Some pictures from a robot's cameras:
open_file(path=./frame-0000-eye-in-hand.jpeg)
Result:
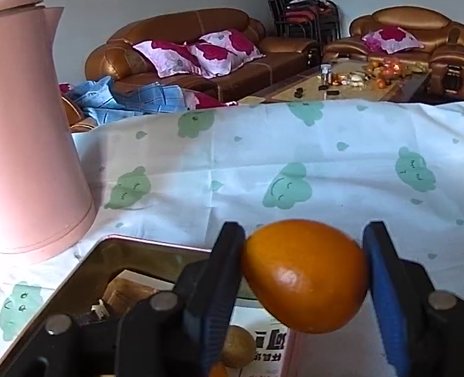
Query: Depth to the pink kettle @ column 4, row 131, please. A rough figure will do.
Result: About 26 centimeters.
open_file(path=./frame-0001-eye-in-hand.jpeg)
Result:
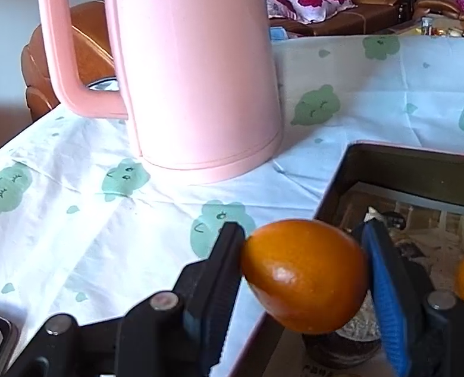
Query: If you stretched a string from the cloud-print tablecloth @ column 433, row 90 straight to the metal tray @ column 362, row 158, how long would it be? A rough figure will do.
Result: About 18 centimeters.
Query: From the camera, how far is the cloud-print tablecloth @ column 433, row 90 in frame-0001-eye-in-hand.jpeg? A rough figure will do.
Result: About 33 centimeters.
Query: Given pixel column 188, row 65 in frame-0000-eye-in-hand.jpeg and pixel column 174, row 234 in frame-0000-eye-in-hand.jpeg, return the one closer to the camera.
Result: Pixel column 174, row 234 in frame-0000-eye-in-hand.jpeg.
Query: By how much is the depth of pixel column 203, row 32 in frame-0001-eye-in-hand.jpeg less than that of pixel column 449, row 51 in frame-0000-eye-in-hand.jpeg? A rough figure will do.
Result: 254 centimeters.
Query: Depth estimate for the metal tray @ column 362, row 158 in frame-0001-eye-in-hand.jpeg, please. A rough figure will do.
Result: About 23 centimeters.
